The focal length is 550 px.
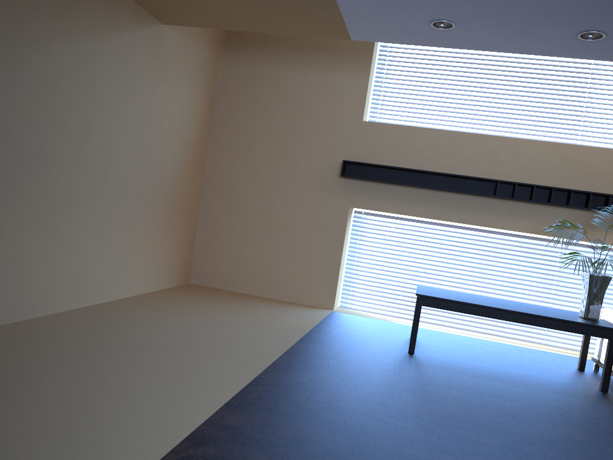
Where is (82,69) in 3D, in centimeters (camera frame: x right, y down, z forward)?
(-196, -140, 481)

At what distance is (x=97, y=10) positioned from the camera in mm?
4903

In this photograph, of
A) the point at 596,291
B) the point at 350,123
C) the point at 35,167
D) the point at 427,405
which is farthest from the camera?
the point at 350,123

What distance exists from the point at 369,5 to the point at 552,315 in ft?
11.0

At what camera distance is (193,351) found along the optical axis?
4380 millimetres

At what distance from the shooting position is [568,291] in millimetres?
6999

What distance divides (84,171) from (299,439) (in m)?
3.34

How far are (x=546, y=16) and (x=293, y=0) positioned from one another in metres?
2.07

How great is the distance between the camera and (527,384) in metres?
4.91

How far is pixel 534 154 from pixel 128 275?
5.06m

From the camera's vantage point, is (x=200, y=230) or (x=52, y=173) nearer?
(x=52, y=173)

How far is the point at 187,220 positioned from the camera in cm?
735

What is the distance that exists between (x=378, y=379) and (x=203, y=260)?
3.99m

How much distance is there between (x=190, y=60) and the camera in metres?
6.76

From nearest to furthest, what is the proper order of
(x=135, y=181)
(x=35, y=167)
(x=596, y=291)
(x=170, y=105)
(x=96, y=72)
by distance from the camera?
(x=35, y=167) → (x=96, y=72) → (x=596, y=291) → (x=135, y=181) → (x=170, y=105)

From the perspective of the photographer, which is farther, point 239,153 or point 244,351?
point 239,153

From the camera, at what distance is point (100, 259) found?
18.0 ft

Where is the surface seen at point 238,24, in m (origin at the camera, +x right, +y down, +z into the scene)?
(-0.69, -2.09, 5.63)

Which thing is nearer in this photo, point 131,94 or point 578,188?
point 131,94

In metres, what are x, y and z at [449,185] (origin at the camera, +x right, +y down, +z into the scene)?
(1.82, -0.56, 6.95)

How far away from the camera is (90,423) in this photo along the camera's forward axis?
2.78 meters

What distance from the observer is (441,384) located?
4485 mm

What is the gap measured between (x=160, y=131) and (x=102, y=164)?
1.15 meters
